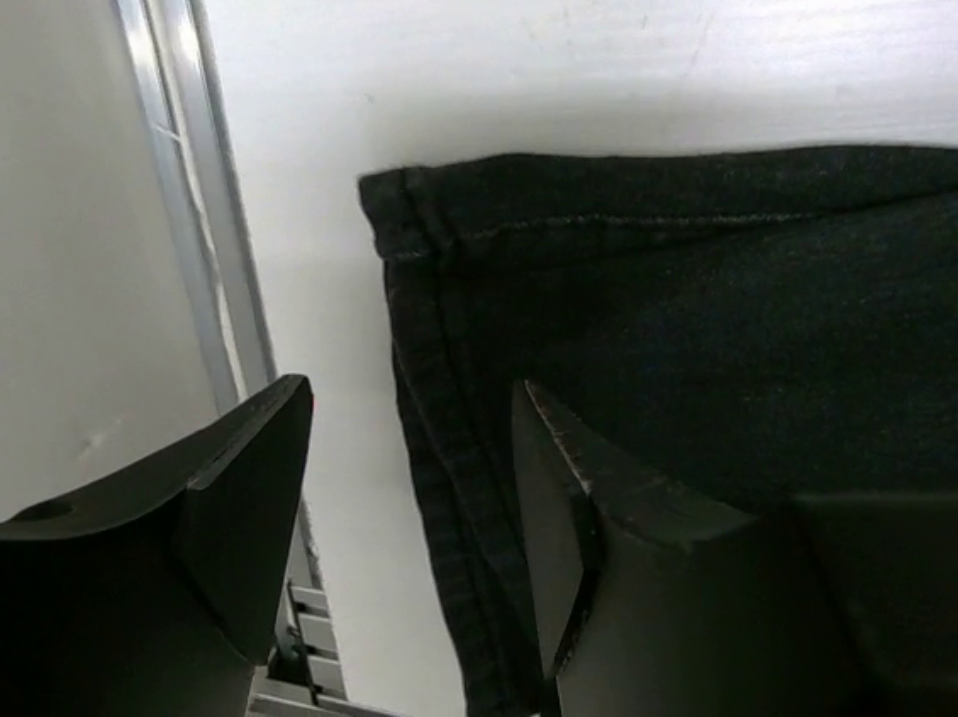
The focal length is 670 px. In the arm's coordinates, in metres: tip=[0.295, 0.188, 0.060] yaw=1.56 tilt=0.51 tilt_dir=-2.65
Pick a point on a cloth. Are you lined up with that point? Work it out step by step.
Cloth: at (716, 292)
Spot straight below the gripper: (456, 306)
Gap right in the picture ≈ 0.067 m
Gap up in the picture ≈ 0.013 m
Picture right, in the arm's axes = (cos(yaw), sin(yaw)) = (cos(1.56), sin(1.56)) = (0.011, 1.000)
Picture up, in the arm's axes = (-sin(yaw), cos(yaw)) = (-1.000, 0.011)
Move = gap right · picture right + gap up · picture up = 0.067 · (0.011, 1.000) + 0.013 · (-1.000, 0.011) = (-0.012, 0.067) m
Target = tip + move = (0.295, 0.188) + (-0.012, 0.067) = (0.283, 0.255) m
Distance to move = √((-0.012)² + 0.067²) = 0.068 m
Lined up (within 0.02 m)? 0.068 ≥ 0.02, so no
